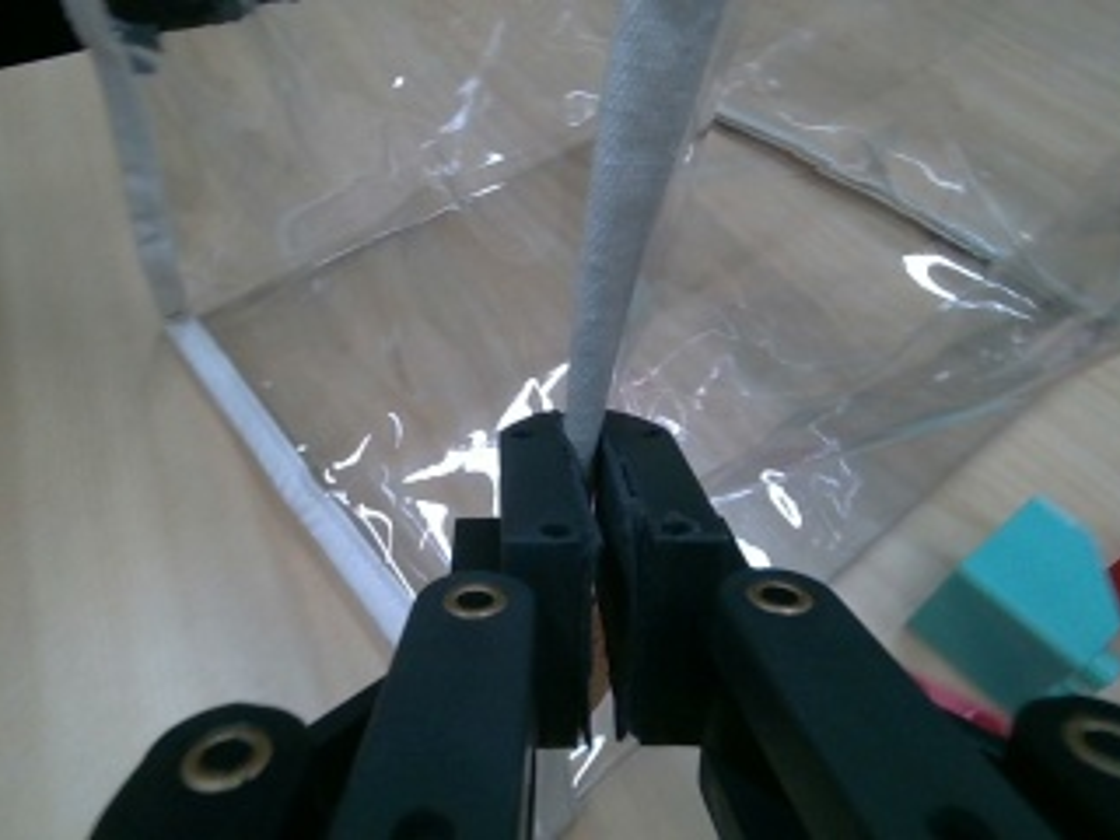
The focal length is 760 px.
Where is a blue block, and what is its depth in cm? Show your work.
Location: (1023, 617)
Edge pixels: (978, 685), (1097, 557)
Apparent span = √((1097 - 978)² + (685 - 557)²) = 175 px
Real span ≈ 3.8 cm
Depth = focal length × real span / apparent span = 760 × 3.8 / 175 = 16.5 cm
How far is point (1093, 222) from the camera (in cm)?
28.2
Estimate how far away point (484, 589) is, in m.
0.071
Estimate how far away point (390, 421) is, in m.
0.234
